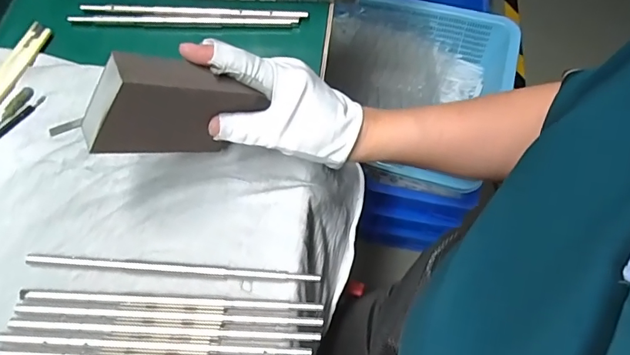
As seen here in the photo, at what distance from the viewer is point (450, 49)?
32.75 inches

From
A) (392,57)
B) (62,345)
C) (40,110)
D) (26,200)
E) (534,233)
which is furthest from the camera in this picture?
(392,57)

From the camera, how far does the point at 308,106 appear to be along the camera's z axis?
334mm

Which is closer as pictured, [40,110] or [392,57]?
[40,110]

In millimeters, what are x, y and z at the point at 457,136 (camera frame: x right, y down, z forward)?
(113, -32, 369)

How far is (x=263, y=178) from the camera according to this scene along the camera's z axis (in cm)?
36.8

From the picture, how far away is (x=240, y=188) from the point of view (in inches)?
14.31

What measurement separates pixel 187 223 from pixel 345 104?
151 millimetres

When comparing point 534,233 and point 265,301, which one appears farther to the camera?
point 265,301

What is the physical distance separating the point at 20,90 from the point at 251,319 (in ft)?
0.914

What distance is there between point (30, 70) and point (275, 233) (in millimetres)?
257

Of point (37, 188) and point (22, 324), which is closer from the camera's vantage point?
point (22, 324)

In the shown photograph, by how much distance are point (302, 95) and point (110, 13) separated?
225mm

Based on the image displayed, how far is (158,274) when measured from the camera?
0.339 metres

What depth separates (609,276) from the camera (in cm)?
17.9

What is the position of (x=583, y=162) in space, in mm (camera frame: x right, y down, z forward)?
(123, -7, 214)

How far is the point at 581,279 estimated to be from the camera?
186 mm

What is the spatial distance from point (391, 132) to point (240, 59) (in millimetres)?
133

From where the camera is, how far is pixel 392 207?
0.942 metres

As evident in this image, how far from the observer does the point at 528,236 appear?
0.212m

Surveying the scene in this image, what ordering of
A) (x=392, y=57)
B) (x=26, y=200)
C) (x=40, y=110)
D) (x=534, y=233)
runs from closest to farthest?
(x=534, y=233) → (x=26, y=200) → (x=40, y=110) → (x=392, y=57)

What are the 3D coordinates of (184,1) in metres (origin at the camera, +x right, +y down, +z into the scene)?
(-0.124, -0.167, 0.443)

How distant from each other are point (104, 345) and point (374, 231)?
2.502ft
